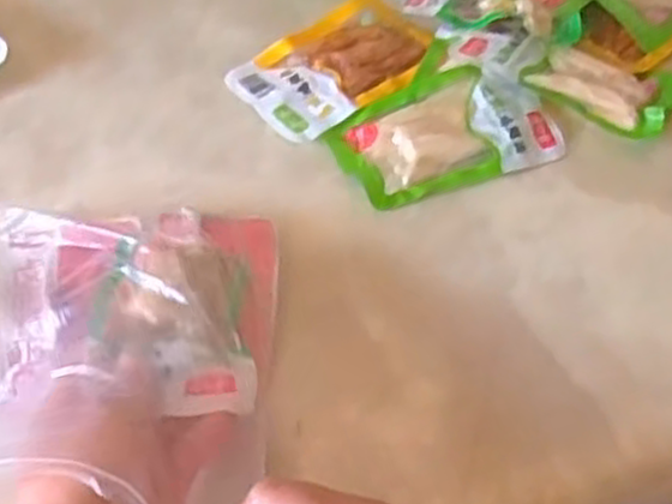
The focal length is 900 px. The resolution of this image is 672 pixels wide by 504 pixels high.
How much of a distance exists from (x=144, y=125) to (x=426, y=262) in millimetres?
200

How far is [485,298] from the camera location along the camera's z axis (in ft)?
1.64

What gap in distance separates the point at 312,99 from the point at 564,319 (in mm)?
211

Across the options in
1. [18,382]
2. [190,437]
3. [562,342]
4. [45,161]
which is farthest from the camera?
[45,161]

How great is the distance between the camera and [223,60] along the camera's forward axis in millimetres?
602

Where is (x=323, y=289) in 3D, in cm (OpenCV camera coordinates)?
(-0.8, 2.2, 49.2)

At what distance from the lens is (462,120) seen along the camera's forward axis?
0.57m

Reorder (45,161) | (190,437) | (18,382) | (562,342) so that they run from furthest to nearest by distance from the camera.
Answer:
(45,161) > (562,342) > (18,382) > (190,437)

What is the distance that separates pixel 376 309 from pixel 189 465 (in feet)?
0.50

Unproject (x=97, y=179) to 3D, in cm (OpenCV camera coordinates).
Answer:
(-14.4, -4.3, 53.9)

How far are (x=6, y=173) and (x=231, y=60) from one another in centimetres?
16.4

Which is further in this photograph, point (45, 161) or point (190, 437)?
point (45, 161)

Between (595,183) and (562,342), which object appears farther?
(595,183)

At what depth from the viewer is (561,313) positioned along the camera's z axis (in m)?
0.49

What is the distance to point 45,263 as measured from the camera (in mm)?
480

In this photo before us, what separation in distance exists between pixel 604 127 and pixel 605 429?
0.21 meters

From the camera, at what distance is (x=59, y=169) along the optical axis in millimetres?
542

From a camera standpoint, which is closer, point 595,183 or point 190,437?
point 190,437

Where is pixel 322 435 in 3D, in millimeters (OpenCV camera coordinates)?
(-7, 92, 443)

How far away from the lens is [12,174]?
0.54 meters

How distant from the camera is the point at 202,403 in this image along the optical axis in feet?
1.28

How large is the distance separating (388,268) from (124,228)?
14.8 cm

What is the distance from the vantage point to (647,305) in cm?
50.2
